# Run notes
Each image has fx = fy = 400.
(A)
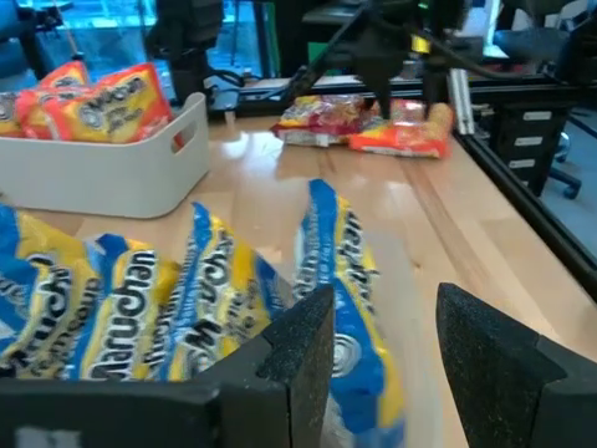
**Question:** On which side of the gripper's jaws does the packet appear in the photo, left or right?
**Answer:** left

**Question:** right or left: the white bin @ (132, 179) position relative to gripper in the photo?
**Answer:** left

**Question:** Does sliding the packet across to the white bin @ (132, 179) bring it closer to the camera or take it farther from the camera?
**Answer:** farther

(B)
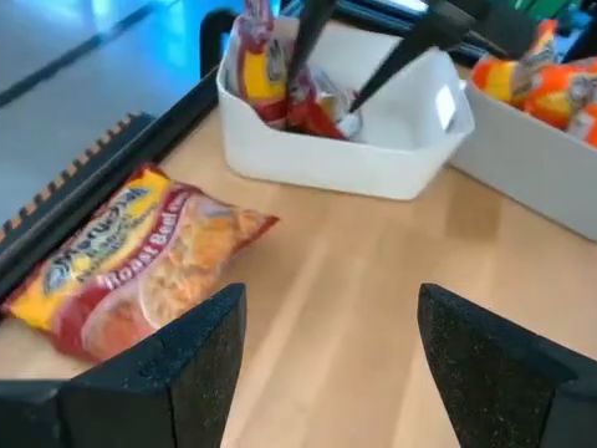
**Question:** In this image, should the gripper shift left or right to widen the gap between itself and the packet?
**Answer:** right

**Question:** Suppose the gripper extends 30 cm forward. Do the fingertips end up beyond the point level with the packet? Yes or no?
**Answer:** Yes.

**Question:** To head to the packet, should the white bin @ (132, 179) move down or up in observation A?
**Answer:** down

